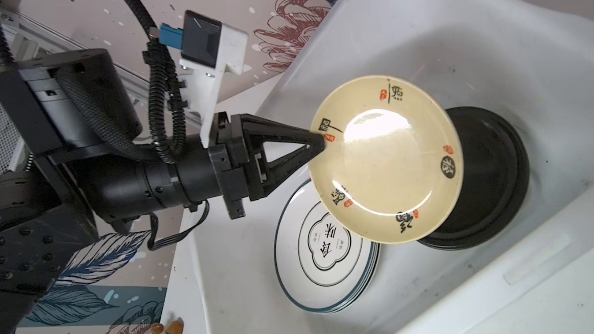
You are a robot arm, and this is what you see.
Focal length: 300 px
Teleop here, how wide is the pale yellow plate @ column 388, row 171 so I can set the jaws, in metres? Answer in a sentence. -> The width across the pale yellow plate @ column 388, row 171 works out to 0.145 m.
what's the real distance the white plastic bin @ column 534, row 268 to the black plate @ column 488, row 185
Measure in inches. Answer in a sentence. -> The direct distance between the white plastic bin @ column 534, row 268 and the black plate @ column 488, row 185 works out to 6.4 in.
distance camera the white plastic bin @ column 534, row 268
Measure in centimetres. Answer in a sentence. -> From where the picture was taken, the white plastic bin @ column 534, row 268 is about 16.4 cm away.
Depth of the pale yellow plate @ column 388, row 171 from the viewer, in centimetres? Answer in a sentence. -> From the lens, the pale yellow plate @ column 388, row 171 is about 28.9 cm away.
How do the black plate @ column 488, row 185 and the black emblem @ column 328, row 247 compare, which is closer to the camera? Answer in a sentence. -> Between the black plate @ column 488, row 185 and the black emblem @ column 328, row 247, the lens is nearest to the black plate.
